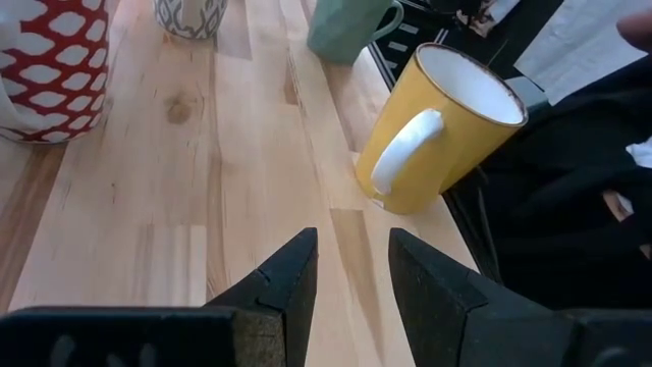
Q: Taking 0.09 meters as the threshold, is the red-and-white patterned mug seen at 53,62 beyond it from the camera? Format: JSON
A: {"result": true}
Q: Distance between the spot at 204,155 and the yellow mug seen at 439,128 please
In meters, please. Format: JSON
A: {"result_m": 0.17}
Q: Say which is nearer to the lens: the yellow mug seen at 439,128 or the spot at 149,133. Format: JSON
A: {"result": "yellow mug seen at 439,128"}
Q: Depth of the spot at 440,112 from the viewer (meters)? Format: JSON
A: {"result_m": 0.21}
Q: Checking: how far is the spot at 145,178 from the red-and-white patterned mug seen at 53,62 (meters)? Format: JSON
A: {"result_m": 0.08}
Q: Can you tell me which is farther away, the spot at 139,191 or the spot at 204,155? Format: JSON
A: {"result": "spot at 204,155"}
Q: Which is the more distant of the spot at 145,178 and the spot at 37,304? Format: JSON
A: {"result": "spot at 145,178"}
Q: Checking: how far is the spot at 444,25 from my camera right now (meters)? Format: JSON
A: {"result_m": 0.71}
